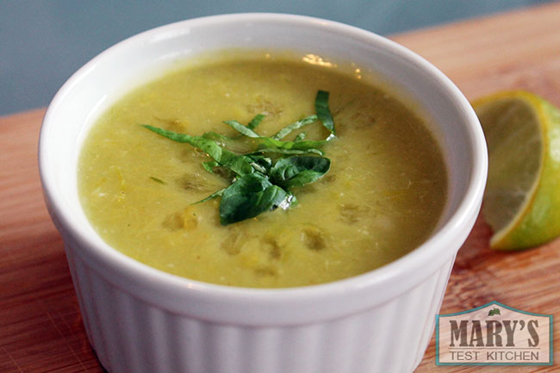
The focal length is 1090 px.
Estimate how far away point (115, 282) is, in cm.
21.7
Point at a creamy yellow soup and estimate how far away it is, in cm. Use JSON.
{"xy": [275, 241], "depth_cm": 23.2}
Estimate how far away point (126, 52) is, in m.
0.272
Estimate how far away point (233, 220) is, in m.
0.235
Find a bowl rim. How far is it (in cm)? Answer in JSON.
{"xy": [296, 292], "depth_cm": 20.9}
